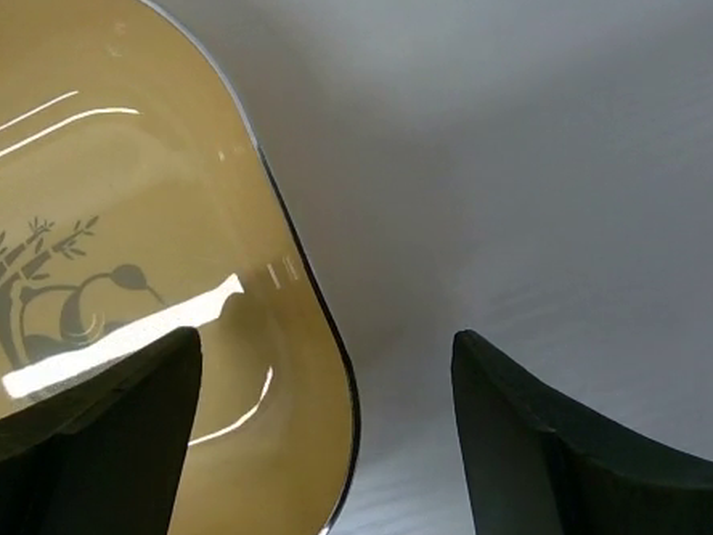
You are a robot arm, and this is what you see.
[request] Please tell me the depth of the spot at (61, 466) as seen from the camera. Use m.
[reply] 0.079 metres
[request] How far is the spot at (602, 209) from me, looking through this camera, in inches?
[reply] 6.1 inches
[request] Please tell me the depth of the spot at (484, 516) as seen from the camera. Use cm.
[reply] 11.6 centimetres
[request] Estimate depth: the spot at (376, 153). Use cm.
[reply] 15.6 centimetres
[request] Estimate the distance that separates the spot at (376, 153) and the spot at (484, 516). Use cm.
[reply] 8.6 centimetres
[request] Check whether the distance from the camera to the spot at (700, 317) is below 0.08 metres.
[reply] no
